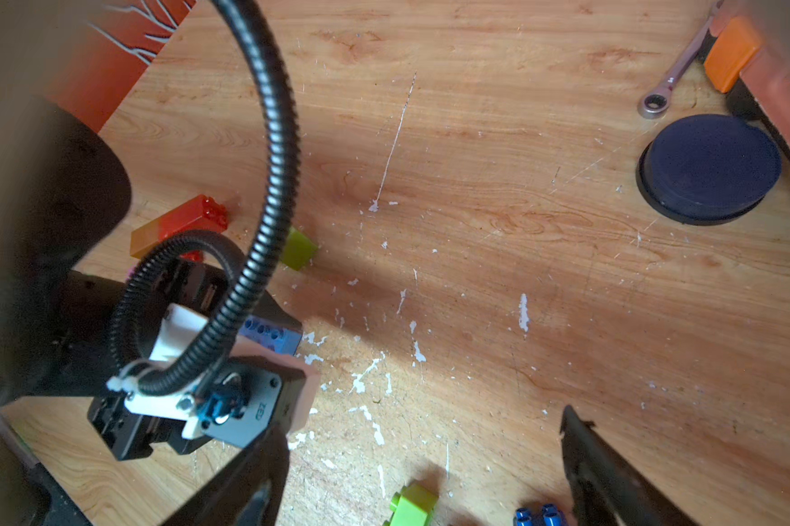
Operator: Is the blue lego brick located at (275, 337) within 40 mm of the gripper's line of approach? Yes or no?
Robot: no
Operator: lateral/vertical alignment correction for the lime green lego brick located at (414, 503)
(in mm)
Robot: 8 mm left and 130 mm down
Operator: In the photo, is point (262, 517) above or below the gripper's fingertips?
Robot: below
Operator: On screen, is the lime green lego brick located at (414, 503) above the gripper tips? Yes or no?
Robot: no
